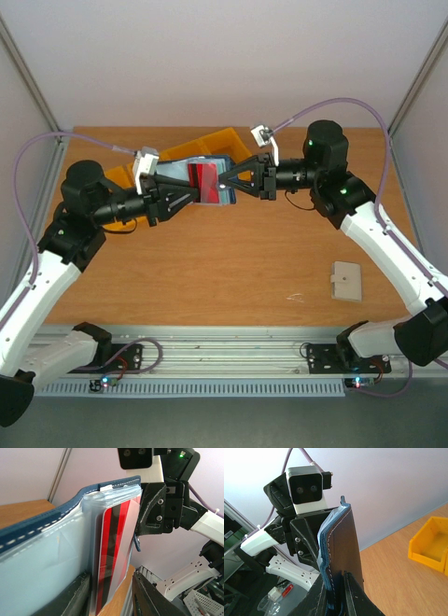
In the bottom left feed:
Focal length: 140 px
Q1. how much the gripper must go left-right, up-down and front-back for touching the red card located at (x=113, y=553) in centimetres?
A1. right: 0.1 cm, up: 1.9 cm, forward: 0.5 cm

